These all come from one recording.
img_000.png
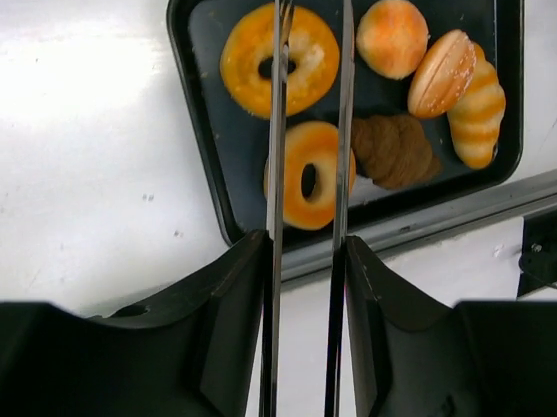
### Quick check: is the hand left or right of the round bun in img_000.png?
left

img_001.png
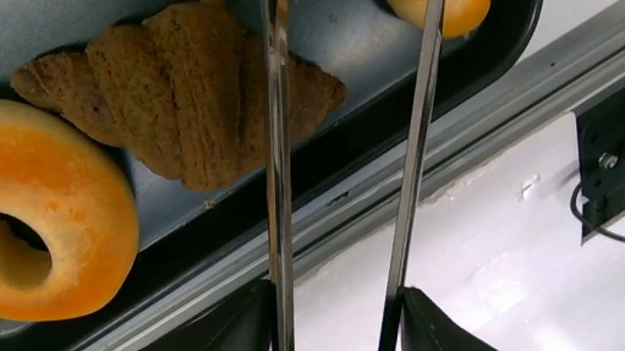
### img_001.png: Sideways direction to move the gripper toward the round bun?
left

